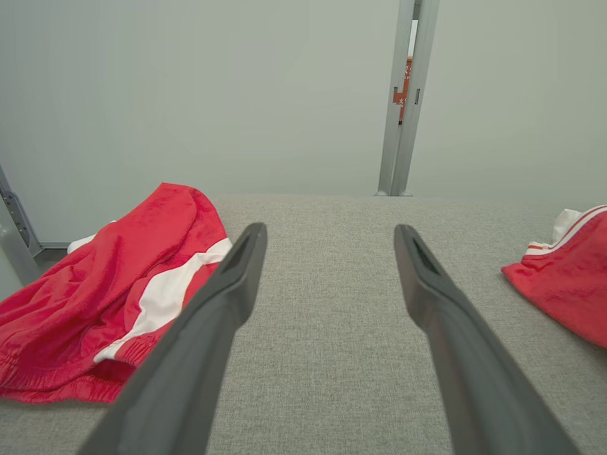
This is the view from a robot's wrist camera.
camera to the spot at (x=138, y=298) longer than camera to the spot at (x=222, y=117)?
no

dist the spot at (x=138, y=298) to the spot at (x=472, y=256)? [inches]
The segment joining the spot at (x=138, y=298) and the spot at (x=472, y=256) has a length of 12.9 inches.

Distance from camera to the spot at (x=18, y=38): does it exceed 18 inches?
yes

